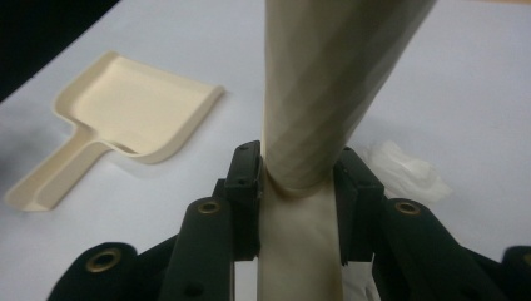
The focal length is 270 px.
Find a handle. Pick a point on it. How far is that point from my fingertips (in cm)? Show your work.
Where the fingertips would meet: at (286, 166), depth ≈ 11.2 cm
Handle: at (38, 192), depth ≈ 22.4 cm
Ahead = object depth − fingertip depth = 22.4 − 11.2 = 11.2 cm
Right of the fingertips ≈ -19.7 cm
Down from the fingertips ≈ 2.9 cm
Straight-line distance = √(ahead² + right² + down²) = √(11.2² + (-19.7)² + 2.9²) = 22.8 cm
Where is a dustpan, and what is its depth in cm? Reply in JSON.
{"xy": [135, 108], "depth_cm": 28.0}
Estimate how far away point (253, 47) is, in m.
0.297
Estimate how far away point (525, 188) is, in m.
0.169
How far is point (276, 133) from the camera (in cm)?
6.7
